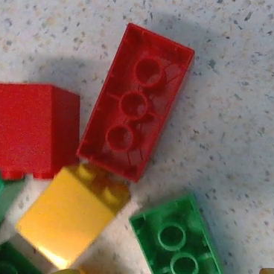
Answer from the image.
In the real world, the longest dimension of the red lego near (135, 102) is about 6.3 cm.
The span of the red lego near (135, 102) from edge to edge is 3.2 cm.
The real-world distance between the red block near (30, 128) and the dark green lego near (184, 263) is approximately 9.5 cm.
